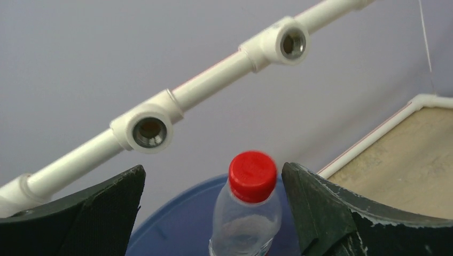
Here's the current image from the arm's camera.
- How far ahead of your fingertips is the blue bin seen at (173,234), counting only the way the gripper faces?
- 1.4 cm
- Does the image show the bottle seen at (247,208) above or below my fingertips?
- below
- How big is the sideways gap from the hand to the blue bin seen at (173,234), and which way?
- 6.3 cm to the left
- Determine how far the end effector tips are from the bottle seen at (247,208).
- 3.3 cm
